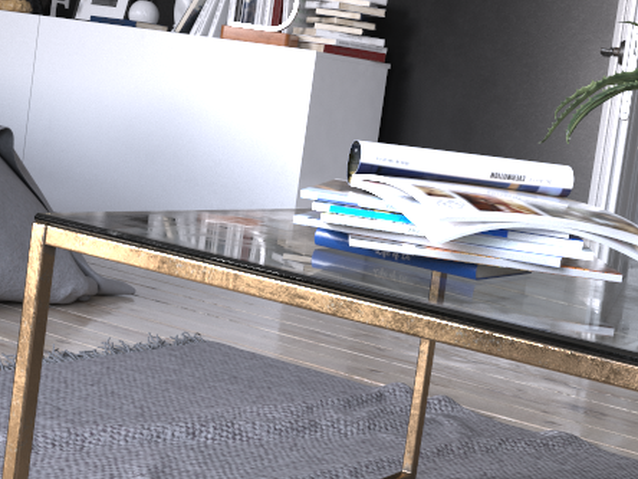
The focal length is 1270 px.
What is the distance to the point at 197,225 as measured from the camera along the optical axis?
1680 millimetres

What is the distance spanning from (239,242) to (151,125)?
3842 mm

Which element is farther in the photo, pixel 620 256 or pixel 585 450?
pixel 585 450

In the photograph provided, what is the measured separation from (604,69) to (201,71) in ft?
5.29

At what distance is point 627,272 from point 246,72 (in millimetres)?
3422

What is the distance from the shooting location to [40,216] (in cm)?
158

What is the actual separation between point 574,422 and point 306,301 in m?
2.04

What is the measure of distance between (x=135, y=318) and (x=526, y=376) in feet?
3.84

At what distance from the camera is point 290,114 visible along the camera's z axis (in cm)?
495

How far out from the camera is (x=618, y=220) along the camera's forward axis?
1.56m

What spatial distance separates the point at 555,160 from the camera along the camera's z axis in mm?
5050

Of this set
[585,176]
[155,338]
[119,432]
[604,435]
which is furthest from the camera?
[585,176]

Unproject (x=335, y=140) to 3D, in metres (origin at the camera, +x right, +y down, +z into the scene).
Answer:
(0.07, -0.40, 5.11)

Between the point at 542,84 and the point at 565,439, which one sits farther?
the point at 542,84

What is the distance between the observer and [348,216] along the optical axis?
148 centimetres

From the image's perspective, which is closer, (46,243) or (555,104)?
(46,243)

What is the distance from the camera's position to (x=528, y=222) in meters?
1.43

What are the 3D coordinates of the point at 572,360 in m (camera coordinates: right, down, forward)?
(0.24, 0.12, 1.21)

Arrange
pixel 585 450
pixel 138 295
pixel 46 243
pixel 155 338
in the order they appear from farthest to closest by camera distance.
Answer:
pixel 138 295 → pixel 155 338 → pixel 585 450 → pixel 46 243

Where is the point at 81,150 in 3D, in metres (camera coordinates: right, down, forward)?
(-1.02, -0.39, 5.55)

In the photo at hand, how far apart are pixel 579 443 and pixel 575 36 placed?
7.88 feet

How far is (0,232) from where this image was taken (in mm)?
3703

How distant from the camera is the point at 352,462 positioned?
261 centimetres
